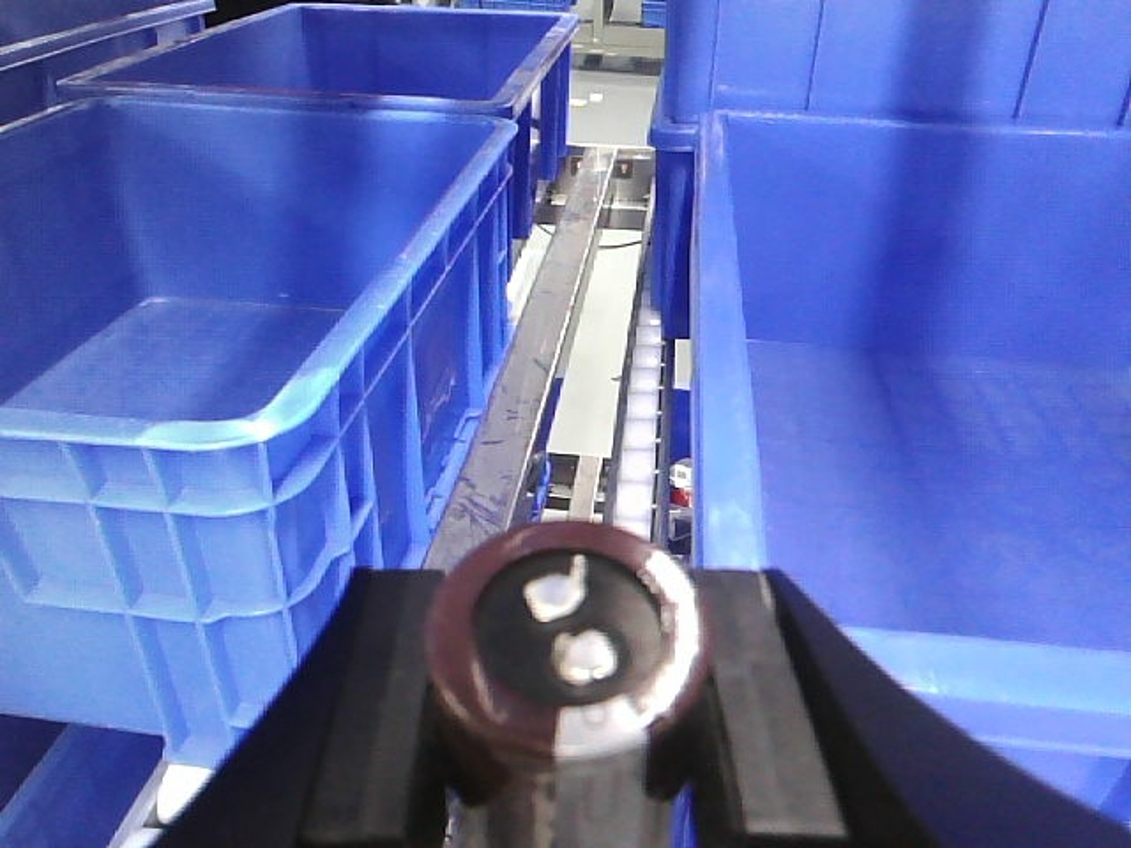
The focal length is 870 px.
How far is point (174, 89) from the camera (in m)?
0.62
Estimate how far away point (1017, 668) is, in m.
0.19
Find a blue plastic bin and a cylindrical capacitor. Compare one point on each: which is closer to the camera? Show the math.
Blue plastic bin: at (391, 57), depth ≈ 96.1 cm
Cylindrical capacitor: at (568, 640), depth ≈ 8.8 cm
Depths: 8.8 < 96.1
Closer: cylindrical capacitor
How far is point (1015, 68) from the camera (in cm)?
54.3
